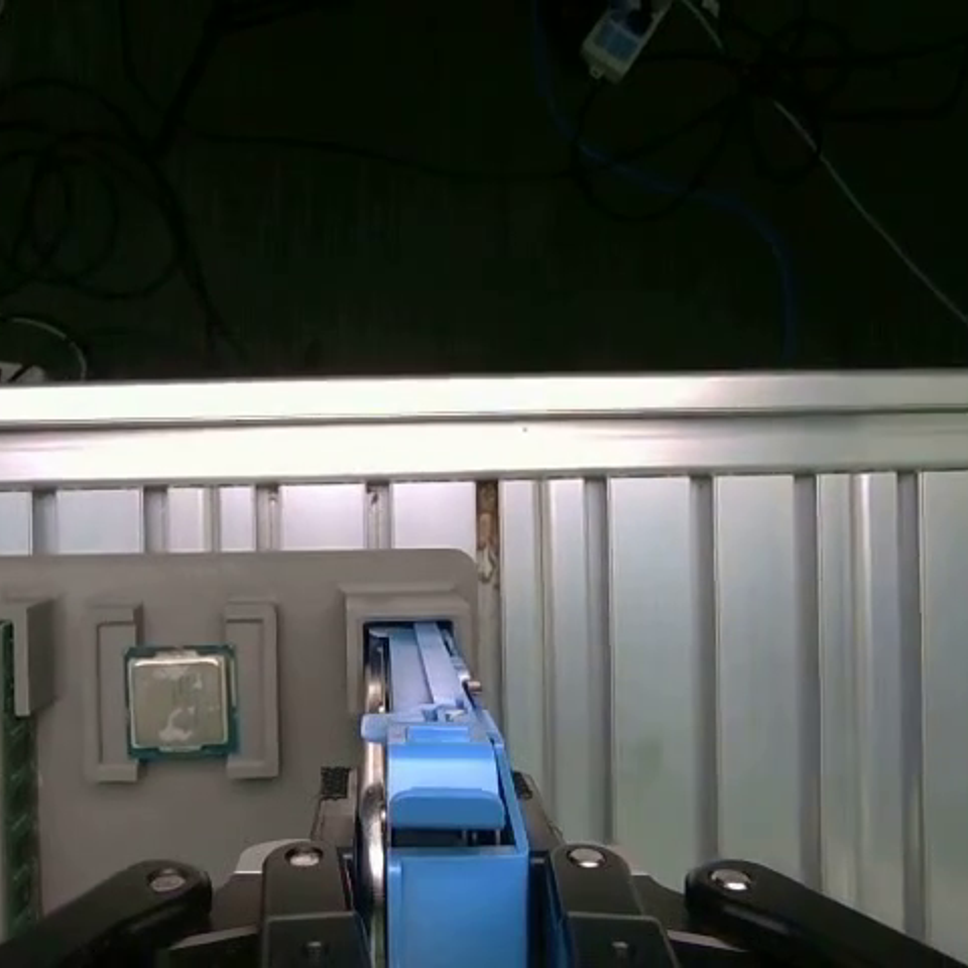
- Would a 0.02 m slot accommodate the processor chip seen at (176, 686) widthwise?
- No
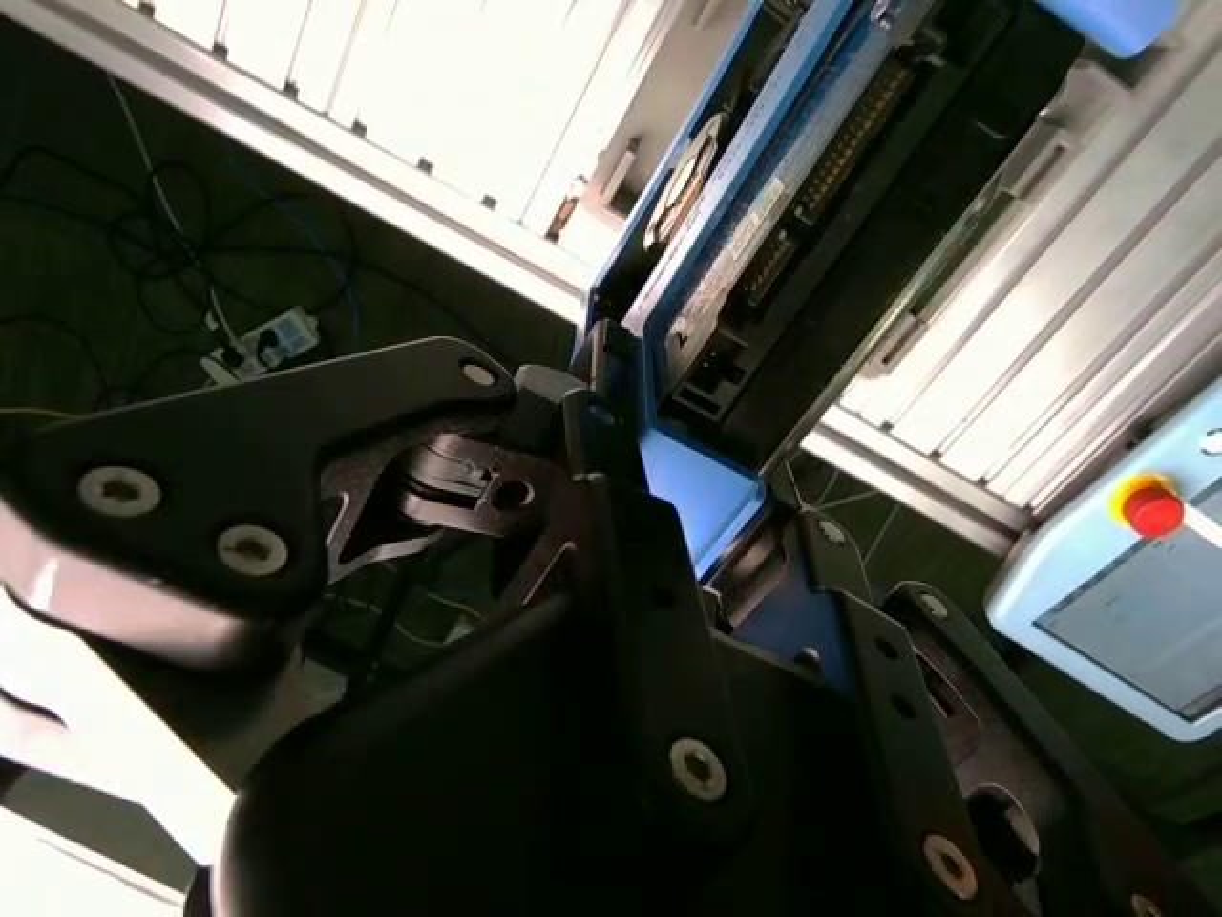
- Would a 0.06 m slot accommodate the red button seen at (1152, 507) widthwise?
- Yes
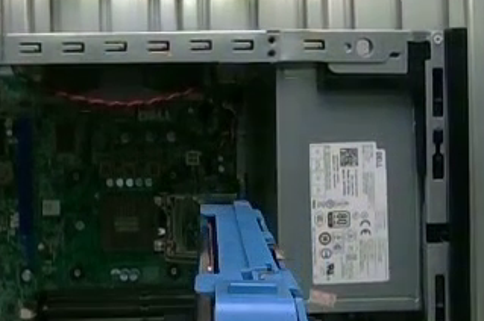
- Would a 0.08 m slot accommodate the white sticker seen at (349, 218) widthwise?
- Yes
